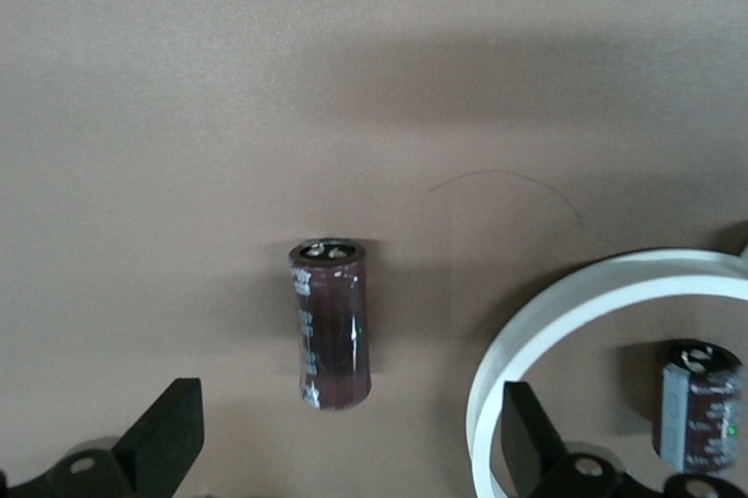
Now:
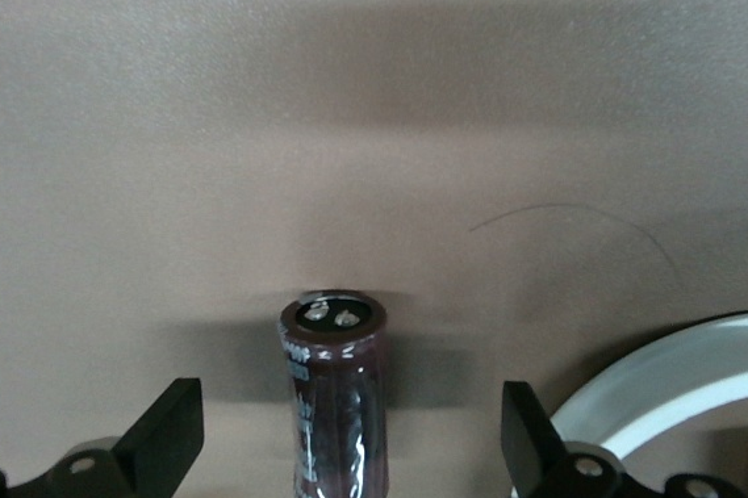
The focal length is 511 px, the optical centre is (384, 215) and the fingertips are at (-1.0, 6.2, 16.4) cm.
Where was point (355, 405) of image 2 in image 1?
[343, 314]
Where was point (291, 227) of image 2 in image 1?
[296, 191]
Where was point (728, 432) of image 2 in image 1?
[630, 348]
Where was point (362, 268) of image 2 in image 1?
[349, 222]
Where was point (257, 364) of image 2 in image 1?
[271, 300]
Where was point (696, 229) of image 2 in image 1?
[594, 189]
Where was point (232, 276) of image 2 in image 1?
[252, 229]
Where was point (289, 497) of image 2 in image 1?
[296, 401]
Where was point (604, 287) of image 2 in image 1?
[529, 233]
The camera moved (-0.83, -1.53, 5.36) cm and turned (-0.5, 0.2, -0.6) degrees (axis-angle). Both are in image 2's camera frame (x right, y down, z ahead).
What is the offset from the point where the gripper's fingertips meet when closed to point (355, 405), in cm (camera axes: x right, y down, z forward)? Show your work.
Same point in image 1: (343, 314)
Lens distortion: small
With the camera's turn undone = (343, 314) rotated by (0.5, -0.2, 0.6) degrees = (340, 309)
Disparity in y = 309 - 405 = -96 px
Pixels from centre = 309 - 215 = 94 px
Depth = (focal length × move down - pixels from centre × move ahead) / disparity = (511 × (-1.53) - 94 × 5.36) / (-96) = (-781.83 - 503.84) / (-96) = -1285.67 / (-96) = 13.4 cm
Right of the camera = (x - centre x) × depth / focal length = (355 - 384) × 13.4 / 511 = -0.8 cm
Down from the camera = (y - centre y) × depth / focal length = (405 - 215) × 13.4 / 511 = 5.0 cm
Offset = (right, down, depth) - fingertips = (-0.8, 5.0, 13.4) - (-1.0, 6.2, 16.4) = (0.2, -1.2, -3.0) cm
Between the fingers? maybe
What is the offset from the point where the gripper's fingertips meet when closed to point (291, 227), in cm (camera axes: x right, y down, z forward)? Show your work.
Same point in image 1: (296, 191)
Lens distortion: small
With the camera's turn undone = (296, 191) rotated by (0.5, -0.2, 0.6) degrees = (294, 186)
Disparity in y = 186 - 227 = -41 px
Pixels from centre = 186 - 215 = -29 px
Depth = (focal length × move down - pixels from centre × move ahead) / disparity = (511 × (-1.53) - (-29) × 5.36) / (-41) = (-781.83 - (-155.44)) / (-41) = -626.39 / (-41) = 15.3 cm
Right of the camera = (x - centre x) × depth / focal length = (291 - 384) × 15.3 / 511 = -2.8 cm
Down from the camera = (y - centre y) × depth / focal length = (227 - 215) × 15.3 / 511 = 0.4 cm
Offset = (right, down, depth) - fingertips = (-2.8, 0.4, 15.3) - (-1.0, 6.2, 16.4) = (-1.8, -5.8, -1.1) cm
Between the fingers? no
